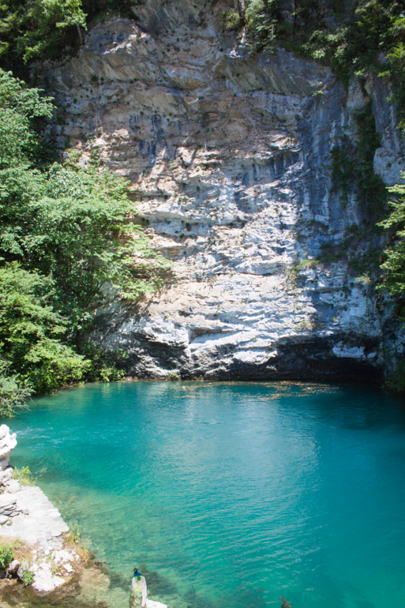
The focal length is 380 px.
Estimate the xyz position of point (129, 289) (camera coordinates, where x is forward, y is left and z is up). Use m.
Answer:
(22.00, 4.25, 0.85)

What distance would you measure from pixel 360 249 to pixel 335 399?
26.3 feet

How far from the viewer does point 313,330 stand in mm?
18922

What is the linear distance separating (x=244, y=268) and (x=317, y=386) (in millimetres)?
7479

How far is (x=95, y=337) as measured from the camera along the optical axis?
21453mm

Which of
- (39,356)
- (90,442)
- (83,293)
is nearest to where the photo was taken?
(90,442)

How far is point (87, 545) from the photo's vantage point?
246 inches

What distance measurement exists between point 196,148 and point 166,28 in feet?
24.6

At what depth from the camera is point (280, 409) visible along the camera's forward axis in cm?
1418

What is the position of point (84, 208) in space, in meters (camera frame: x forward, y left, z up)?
(17.70, 5.48, 4.47)

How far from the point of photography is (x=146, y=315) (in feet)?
70.2

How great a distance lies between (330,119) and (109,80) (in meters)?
13.8

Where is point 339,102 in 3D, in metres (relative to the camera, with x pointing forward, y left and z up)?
(20.45, -7.35, 10.86)

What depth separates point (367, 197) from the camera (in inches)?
756

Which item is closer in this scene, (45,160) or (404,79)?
(404,79)

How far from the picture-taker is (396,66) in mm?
16672

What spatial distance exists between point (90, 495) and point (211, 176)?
760 inches

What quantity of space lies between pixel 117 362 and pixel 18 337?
7.06m

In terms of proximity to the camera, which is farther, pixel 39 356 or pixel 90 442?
pixel 39 356

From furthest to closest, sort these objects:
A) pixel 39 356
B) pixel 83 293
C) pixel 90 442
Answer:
pixel 83 293
pixel 39 356
pixel 90 442

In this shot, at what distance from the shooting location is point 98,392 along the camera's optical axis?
56.9 ft

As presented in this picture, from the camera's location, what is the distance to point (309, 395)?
1631 centimetres

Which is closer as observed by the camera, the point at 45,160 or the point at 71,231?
the point at 71,231
